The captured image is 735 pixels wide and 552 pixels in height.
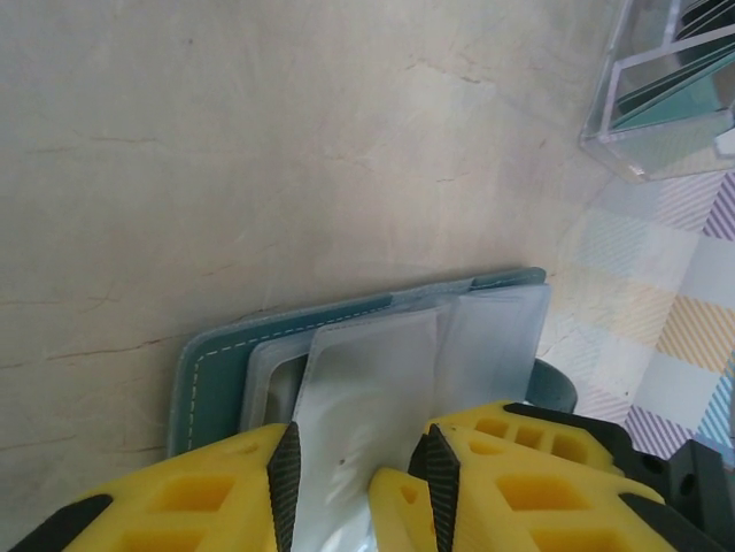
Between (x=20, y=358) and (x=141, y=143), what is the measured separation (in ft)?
0.120

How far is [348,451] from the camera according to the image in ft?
0.395

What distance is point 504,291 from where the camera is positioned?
6.63 inches

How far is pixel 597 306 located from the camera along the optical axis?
30.1 centimetres

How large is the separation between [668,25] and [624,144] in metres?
0.045

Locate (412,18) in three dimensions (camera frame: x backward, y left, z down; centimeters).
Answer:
(-9.9, -1.2, -5.7)

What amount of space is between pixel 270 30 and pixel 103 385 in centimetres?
6.7

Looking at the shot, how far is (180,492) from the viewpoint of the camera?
0.069 meters

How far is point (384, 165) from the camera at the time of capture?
0.108m

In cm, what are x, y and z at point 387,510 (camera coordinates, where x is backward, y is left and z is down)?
(-12.5, -0.7, 6.5)

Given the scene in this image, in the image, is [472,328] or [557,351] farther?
[557,351]

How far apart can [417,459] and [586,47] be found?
159mm

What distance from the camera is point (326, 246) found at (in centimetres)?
10.3

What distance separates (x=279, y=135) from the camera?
3.34 inches

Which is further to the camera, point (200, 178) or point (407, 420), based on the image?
point (407, 420)

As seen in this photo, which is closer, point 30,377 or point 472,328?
point 30,377

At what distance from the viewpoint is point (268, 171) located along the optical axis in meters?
0.086

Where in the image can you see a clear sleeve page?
(368, 391)
